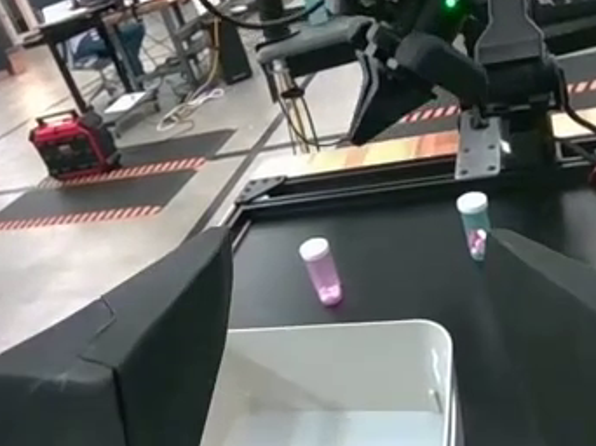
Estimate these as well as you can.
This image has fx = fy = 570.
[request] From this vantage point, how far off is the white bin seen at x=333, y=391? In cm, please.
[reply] It's 41 cm away.
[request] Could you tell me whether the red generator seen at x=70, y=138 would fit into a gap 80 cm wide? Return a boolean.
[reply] true
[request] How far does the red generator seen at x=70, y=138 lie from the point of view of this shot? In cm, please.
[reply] I'd say 353 cm.
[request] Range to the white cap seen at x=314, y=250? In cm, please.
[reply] It's about 53 cm away.
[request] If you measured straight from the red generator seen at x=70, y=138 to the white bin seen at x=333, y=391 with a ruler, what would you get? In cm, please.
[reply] The distance is about 348 cm.
